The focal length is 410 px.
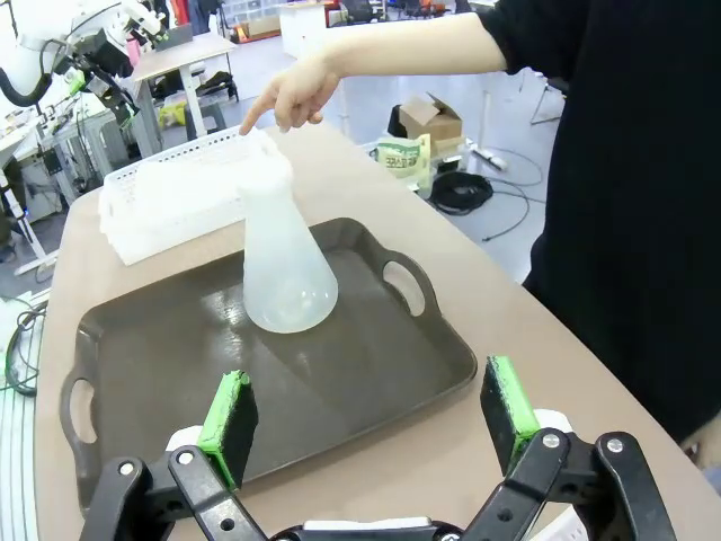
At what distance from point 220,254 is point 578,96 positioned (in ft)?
1.59

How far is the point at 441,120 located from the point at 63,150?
7.380ft

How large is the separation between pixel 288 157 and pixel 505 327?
0.52 meters

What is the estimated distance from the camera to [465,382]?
1.129 ft

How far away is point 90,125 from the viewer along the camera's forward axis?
1.72 meters

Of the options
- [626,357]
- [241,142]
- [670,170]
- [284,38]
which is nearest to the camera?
[670,170]

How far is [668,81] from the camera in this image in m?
0.24

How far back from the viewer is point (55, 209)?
2.47 m

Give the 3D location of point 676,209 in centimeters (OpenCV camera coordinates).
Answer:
(27.3, -6.1, 27.6)

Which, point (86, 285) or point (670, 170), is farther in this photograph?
point (86, 285)

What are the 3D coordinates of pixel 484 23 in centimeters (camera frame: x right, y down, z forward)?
(14.3, -29.7, 39.4)

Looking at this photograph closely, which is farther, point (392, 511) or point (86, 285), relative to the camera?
point (86, 285)

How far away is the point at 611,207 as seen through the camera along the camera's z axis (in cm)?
34.9

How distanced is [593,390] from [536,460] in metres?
0.34

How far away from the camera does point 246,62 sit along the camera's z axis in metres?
4.91

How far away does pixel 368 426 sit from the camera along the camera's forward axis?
13.53 inches

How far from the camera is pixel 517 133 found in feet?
9.28

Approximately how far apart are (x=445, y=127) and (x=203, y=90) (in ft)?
9.15

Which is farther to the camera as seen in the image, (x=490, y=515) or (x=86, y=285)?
(x=86, y=285)

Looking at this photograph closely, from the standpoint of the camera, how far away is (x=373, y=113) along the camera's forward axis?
3245 mm

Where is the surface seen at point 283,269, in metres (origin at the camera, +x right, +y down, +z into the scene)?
(-0.073, -0.009, 0.379)

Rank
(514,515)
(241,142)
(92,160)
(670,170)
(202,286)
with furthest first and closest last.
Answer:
(92,160)
(241,142)
(202,286)
(670,170)
(514,515)

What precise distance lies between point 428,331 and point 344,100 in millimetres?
1801
